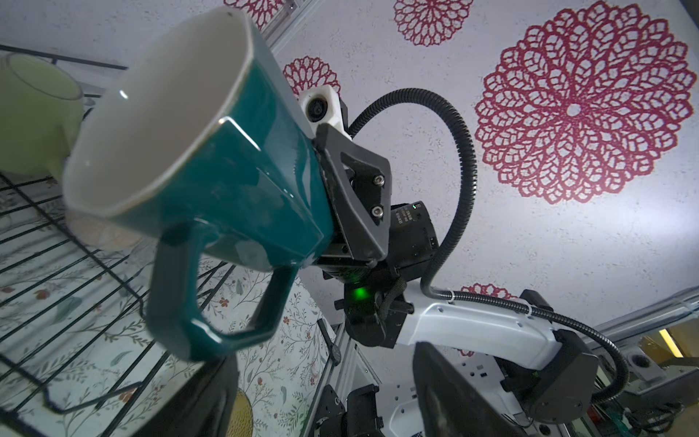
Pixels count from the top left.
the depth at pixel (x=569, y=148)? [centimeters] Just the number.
53.2
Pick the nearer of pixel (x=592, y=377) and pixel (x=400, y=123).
pixel (x=592, y=377)
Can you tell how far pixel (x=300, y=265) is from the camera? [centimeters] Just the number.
13.1
